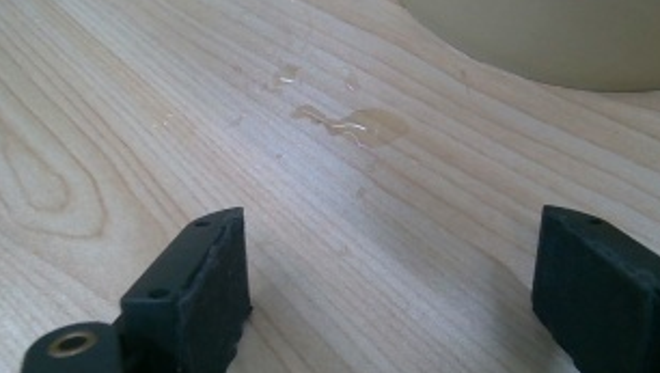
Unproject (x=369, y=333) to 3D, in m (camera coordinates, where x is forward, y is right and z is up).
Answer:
(0.101, 0.009, -0.032)

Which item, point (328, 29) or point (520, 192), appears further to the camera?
point (328, 29)

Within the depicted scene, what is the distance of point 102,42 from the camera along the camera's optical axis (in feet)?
0.511

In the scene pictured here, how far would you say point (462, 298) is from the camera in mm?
104

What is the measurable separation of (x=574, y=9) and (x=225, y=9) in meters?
0.109

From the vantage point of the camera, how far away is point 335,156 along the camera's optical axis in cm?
12.8

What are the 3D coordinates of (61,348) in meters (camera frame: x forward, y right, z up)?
(0.062, -0.035, -0.021)

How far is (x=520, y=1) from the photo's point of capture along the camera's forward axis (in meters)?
0.125

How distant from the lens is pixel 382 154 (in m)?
0.127

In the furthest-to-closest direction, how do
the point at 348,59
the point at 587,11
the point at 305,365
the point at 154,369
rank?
the point at 348,59 → the point at 587,11 → the point at 305,365 → the point at 154,369

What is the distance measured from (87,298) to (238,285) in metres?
0.045

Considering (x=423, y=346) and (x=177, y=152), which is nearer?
(x=423, y=346)

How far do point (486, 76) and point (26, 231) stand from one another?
13.3 cm

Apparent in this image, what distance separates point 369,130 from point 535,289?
0.201 feet

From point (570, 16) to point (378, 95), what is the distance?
5.5 centimetres

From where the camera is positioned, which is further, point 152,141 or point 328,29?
point 328,29

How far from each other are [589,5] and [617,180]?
0.045m

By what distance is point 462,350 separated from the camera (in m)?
0.098

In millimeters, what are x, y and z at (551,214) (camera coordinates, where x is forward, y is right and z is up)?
(80, 39, -5)

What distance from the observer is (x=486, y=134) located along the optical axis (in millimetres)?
130

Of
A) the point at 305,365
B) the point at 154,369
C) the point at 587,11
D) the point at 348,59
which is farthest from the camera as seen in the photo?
the point at 348,59

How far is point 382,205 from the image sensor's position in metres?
0.119

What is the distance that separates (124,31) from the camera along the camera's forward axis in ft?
0.520
